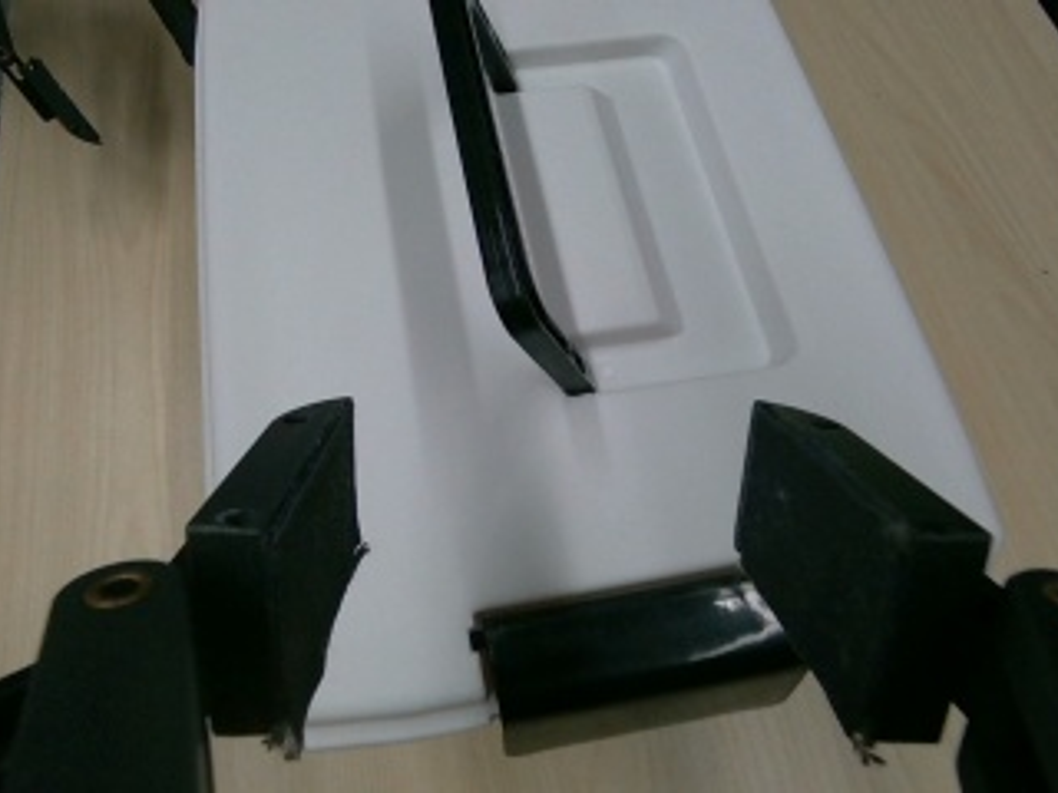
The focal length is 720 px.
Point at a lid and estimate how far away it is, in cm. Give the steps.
Pixel: (342, 299)
Opposite edges: (205, 407), (862, 195)
Size in pixels = √((862 − 205)² + (407 − 195)²) = 690 px
Physical size ≈ 18.1 cm
Depth = focal length × physical size ÷ size in pixels = 720 × 18.1 ÷ 690 = 18.9 cm
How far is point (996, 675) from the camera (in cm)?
6.7
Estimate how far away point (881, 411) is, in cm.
17.0
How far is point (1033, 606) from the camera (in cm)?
6.5
